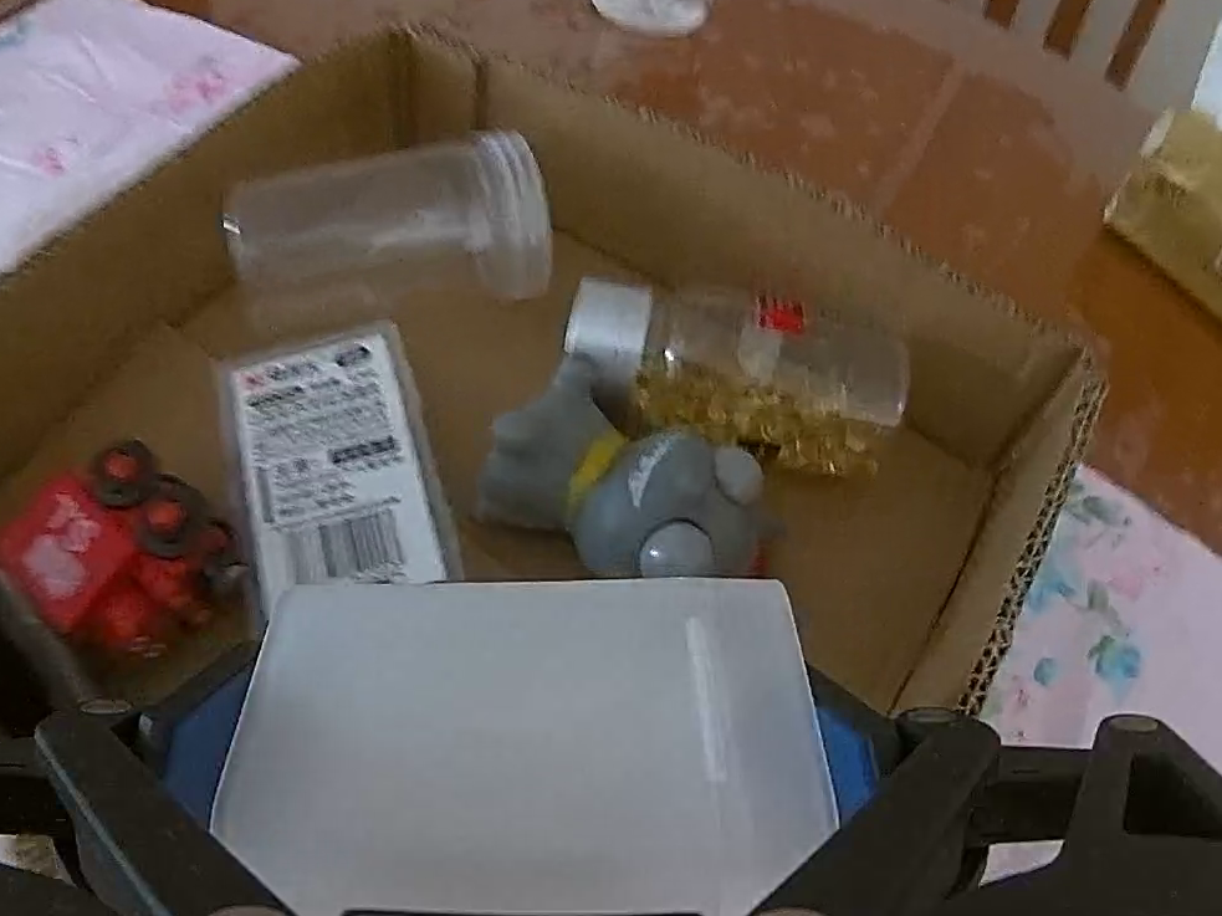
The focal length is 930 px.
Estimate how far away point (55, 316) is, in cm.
23.7
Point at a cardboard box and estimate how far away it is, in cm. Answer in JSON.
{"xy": [909, 569], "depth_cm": 24.4}
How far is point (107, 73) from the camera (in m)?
0.386
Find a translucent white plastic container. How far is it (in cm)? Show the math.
Position in the image: (453, 210)
Edges: (234, 265), (547, 207)
Span in pixels = √((547 - 234)² + (265 - 207)²) = 318 px
Actual span ≈ 8.8 cm
Distance = focal length × actual span / span in pixels = 930 × 8.8 / 318 = 25.7 cm
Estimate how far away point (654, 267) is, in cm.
29.7
